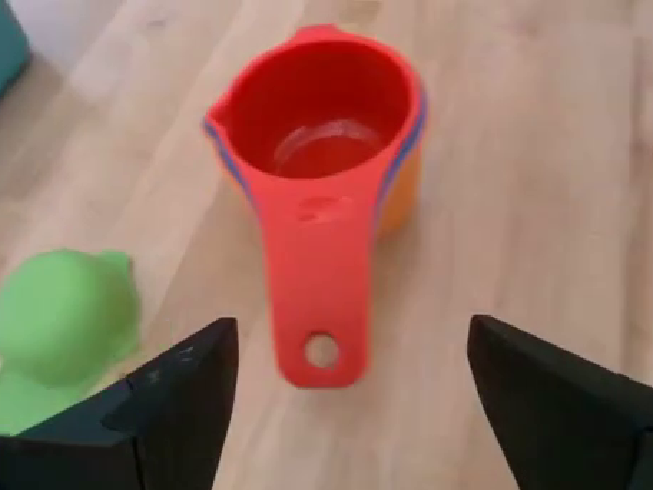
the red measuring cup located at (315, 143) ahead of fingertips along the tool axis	4.8 in
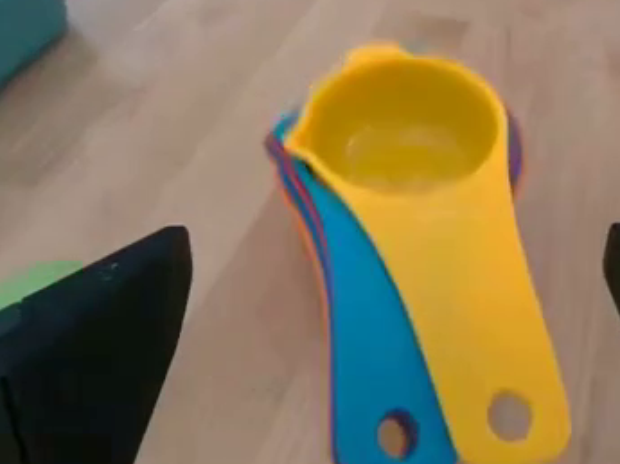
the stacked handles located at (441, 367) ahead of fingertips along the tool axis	0.9 in
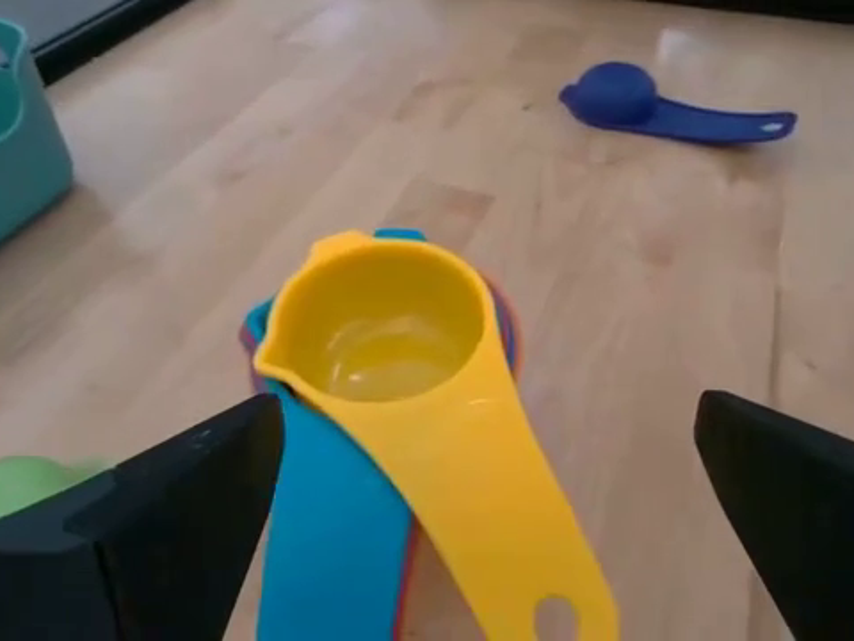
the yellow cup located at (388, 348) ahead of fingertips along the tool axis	3.1 in
